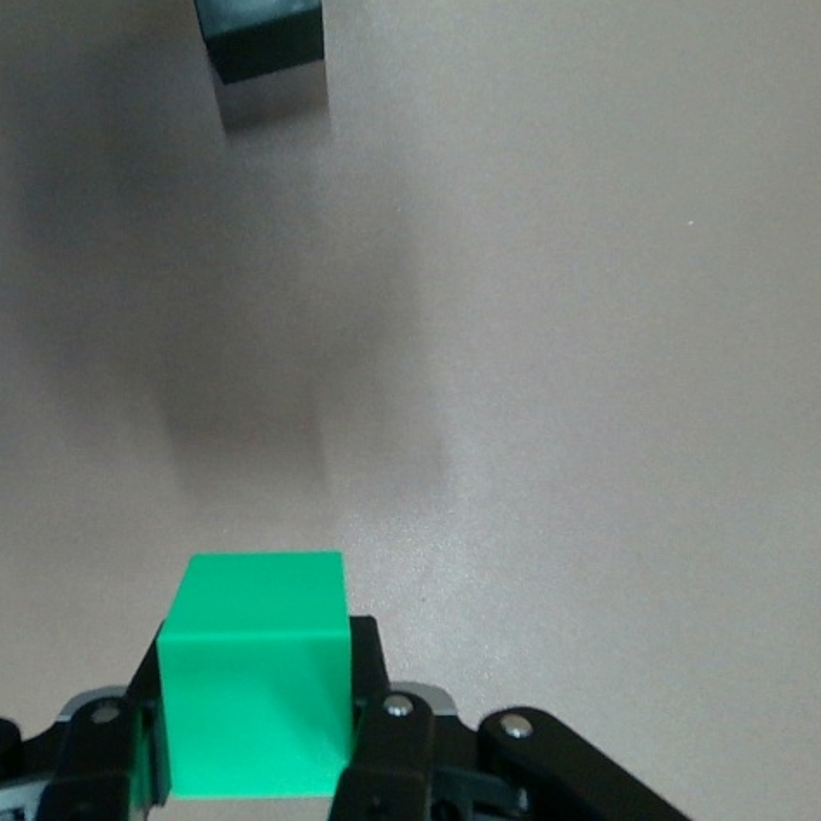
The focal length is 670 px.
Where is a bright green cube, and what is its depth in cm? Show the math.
Location: (257, 631)
Endpoints: (162, 677), (351, 673)
Size in the image = √((351 - 162)² + (677 - 673)²) = 189 px
Real size ≈ 3.4 cm
Distance from the camera = focal length × real size / size in the image = 670 × 3.4 / 189 = 12.1 cm
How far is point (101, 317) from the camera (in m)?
0.231
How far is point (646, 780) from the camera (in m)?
0.237
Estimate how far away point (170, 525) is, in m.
0.236
